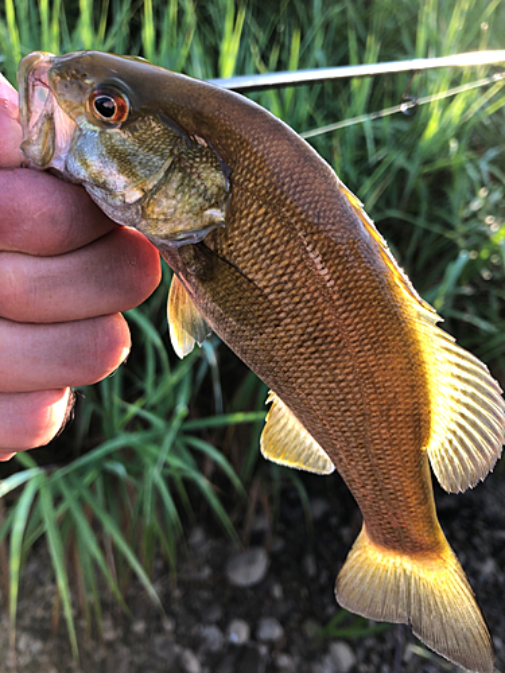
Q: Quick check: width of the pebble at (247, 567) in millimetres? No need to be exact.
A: Somewhere near 32 millimeters.
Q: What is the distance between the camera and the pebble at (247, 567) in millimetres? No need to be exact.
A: Close to 667 millimeters.
